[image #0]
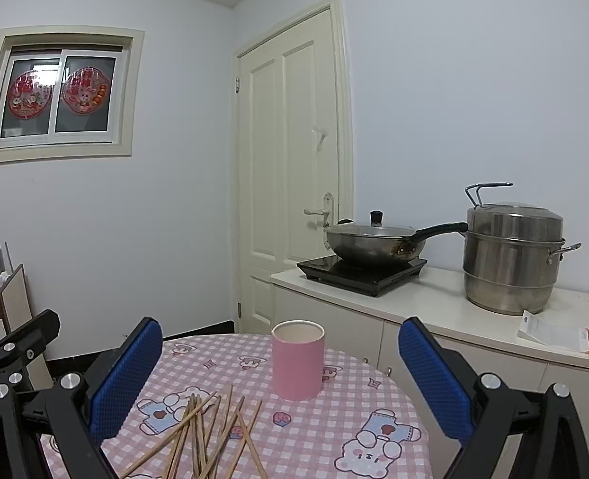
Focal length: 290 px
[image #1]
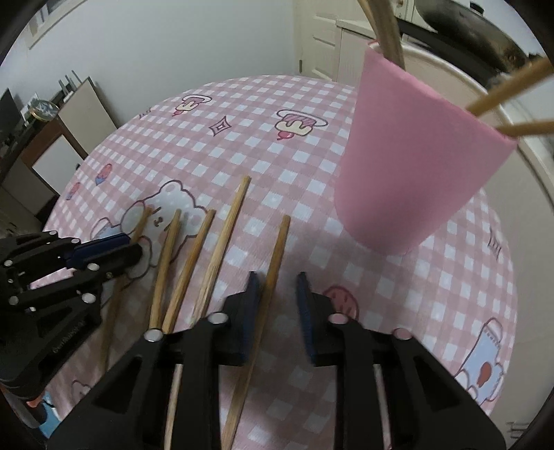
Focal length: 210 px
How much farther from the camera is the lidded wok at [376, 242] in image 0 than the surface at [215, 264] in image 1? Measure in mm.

613mm

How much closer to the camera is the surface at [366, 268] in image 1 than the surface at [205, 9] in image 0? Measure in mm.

1457mm

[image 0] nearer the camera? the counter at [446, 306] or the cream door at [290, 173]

the counter

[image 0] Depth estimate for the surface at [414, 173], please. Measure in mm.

994mm

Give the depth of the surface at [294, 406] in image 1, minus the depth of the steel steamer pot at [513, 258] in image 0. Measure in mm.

-407mm

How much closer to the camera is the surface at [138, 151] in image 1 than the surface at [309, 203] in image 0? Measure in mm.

1202mm

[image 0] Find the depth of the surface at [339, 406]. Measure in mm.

386mm

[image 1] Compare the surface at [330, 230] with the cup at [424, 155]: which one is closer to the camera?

the cup at [424, 155]

